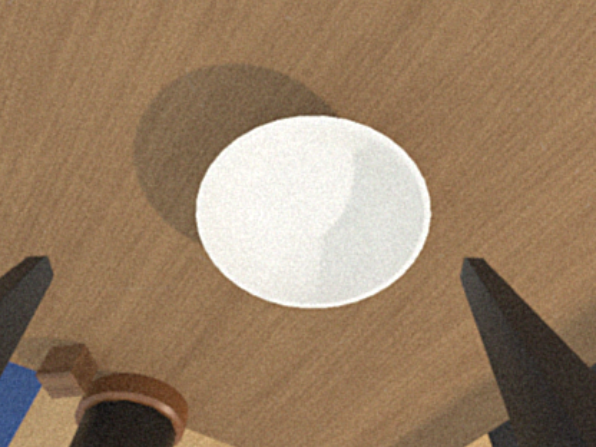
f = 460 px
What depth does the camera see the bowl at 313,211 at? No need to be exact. about 11 inches
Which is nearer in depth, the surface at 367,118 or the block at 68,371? the surface at 367,118
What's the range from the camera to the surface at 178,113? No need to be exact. about 10 inches
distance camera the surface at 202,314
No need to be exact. about 14 inches
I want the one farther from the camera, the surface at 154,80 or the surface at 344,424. the surface at 344,424
